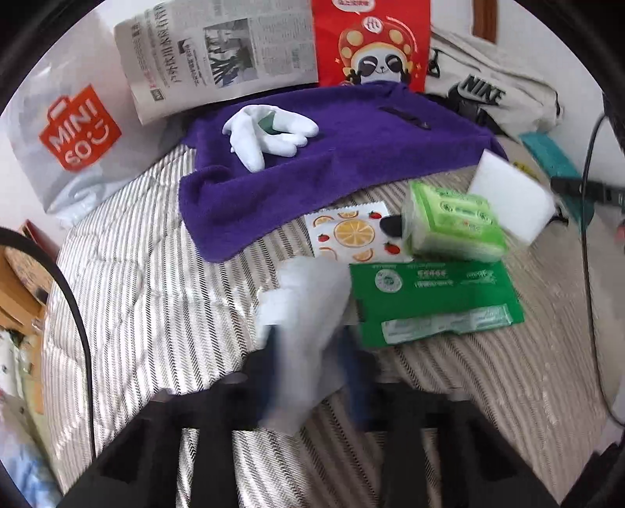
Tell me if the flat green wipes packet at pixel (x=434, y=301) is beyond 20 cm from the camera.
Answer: No.
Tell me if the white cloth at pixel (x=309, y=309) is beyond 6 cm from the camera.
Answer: Yes.
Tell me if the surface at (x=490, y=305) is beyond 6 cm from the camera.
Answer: Yes.
